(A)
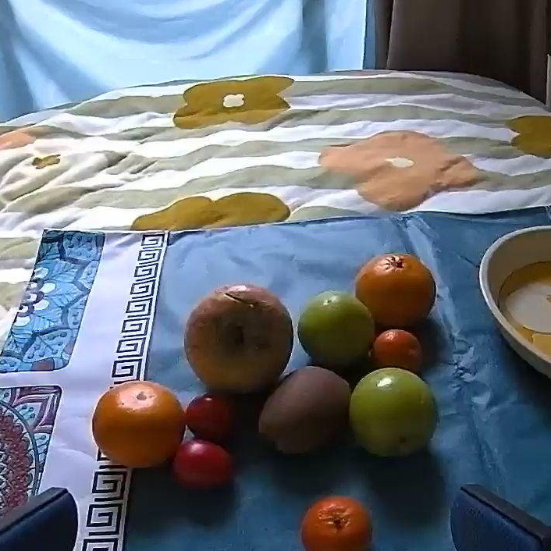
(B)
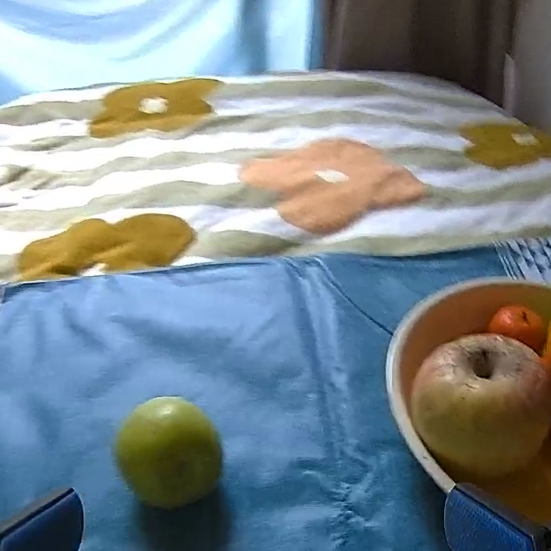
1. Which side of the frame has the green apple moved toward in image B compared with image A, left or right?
left
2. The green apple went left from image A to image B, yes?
yes
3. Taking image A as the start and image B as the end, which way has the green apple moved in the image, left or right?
left
